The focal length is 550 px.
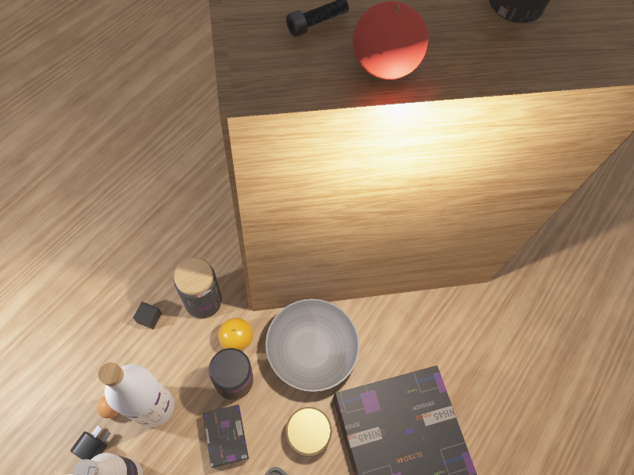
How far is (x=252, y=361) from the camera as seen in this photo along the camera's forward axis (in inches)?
42.49

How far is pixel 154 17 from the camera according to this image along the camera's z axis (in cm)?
145.1

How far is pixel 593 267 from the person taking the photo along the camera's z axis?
3.990 feet

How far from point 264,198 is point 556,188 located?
0.438 metres

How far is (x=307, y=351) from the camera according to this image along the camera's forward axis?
1091 mm

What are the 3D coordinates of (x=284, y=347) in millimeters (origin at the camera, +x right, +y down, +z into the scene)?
(-63, 219, 1087)

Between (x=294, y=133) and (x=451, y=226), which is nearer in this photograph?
(x=294, y=133)

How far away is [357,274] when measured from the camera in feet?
3.341

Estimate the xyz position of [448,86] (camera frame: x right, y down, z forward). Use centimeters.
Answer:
(14.2, -16.2, 59.0)

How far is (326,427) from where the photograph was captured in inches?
39.41

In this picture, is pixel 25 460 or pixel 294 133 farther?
pixel 25 460

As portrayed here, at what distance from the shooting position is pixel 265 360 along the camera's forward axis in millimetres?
1082

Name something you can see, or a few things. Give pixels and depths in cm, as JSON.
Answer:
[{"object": "bottle", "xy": [136, 394], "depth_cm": 83.1}, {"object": "can", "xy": [308, 431], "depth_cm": 99.6}, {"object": "bowl", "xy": [312, 345], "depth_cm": 109.6}, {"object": "plug", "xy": [89, 444], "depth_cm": 95.5}]

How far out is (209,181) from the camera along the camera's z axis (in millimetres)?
1248

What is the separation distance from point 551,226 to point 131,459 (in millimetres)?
997

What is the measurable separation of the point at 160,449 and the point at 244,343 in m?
0.239

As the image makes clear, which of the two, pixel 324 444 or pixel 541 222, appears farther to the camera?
pixel 324 444

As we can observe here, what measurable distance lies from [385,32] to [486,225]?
1.519 feet
